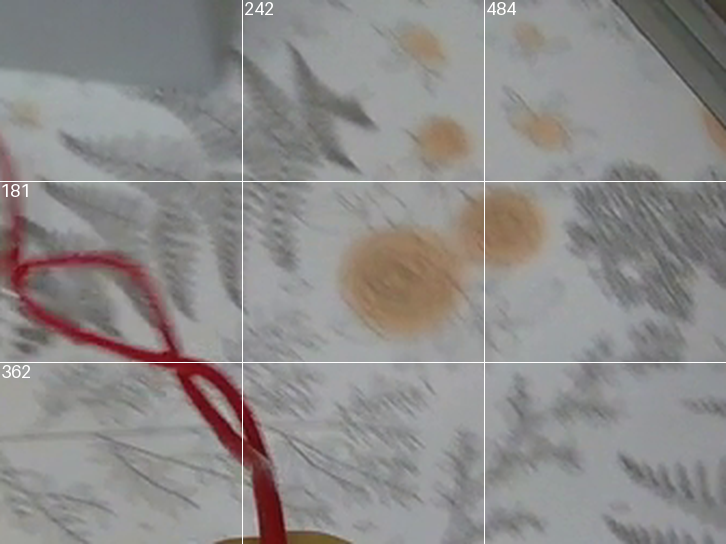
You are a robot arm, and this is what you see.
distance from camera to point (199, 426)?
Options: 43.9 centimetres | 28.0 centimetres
28.0 centimetres
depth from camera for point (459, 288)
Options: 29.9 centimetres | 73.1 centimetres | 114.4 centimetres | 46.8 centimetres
29.9 centimetres
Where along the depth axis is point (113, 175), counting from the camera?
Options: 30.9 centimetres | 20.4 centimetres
30.9 centimetres
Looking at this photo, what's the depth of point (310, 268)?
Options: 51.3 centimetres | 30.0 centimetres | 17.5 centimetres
30.0 centimetres
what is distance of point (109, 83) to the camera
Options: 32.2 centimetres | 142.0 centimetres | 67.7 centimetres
32.2 centimetres
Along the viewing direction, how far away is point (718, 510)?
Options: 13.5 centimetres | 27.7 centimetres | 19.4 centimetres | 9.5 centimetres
27.7 centimetres
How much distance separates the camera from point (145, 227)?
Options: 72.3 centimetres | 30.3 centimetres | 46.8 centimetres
30.3 centimetres
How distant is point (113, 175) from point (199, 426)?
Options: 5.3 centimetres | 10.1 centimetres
10.1 centimetres
